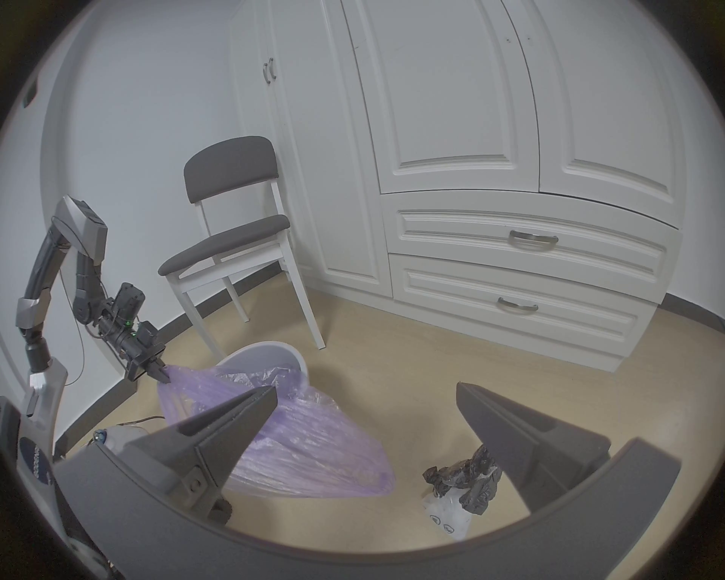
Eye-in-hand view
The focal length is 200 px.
Query: Looking at this photo, would you say the spot at column 239, row 136 is nearer to the camera than the spot at column 520, row 312? (Y/N)
Result: N.
Query: Please report the distance between the lens and the spot at column 397, row 356. Give it in centimetres. A rough figure will do.
Result: 58
Query: Is the spot at column 290, row 262 more than 30 cm from where the picture was taken? (Y/N)
Result: Y.
